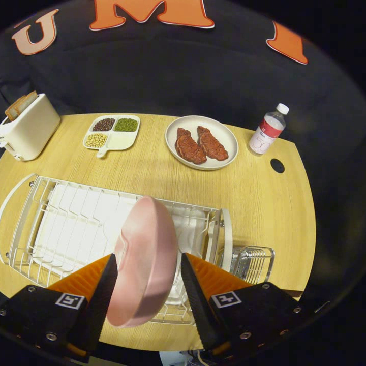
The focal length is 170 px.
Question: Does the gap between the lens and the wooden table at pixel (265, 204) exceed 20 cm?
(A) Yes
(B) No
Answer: A

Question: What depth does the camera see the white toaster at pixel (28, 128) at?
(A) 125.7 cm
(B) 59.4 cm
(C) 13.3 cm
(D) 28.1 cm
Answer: D

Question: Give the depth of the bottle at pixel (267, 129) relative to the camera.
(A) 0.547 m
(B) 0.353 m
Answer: B

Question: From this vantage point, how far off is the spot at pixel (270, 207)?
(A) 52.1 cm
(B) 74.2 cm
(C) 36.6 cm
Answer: C

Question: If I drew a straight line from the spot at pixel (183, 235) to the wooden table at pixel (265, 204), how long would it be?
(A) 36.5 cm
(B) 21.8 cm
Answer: B

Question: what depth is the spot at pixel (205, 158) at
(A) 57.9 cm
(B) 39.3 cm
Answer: B

